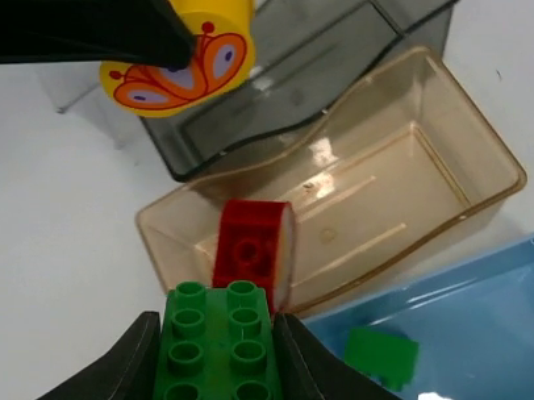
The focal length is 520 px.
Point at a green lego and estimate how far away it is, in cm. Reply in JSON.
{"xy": [386, 357], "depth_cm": 23.4}
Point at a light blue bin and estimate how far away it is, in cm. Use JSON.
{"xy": [526, 326], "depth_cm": 24.8}
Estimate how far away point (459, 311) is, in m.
0.259
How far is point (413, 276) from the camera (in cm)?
26.7
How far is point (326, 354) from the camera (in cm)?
11.0
